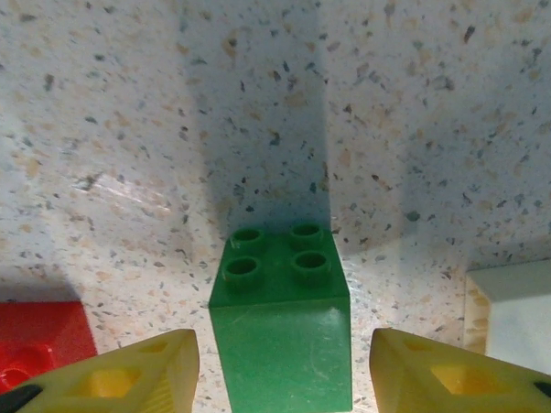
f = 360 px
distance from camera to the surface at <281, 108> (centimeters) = 9.3
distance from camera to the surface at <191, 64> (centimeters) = 8.9
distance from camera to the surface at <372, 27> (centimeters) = 8.5
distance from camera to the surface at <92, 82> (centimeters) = 9.1
